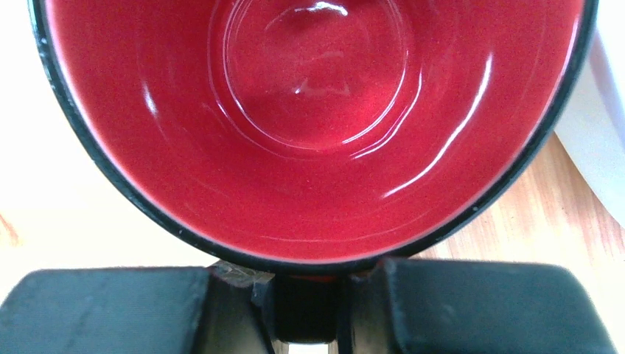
Prompt: How far would the fingers have to move in a straight line to touch the red mug?
Response: 4.1 centimeters

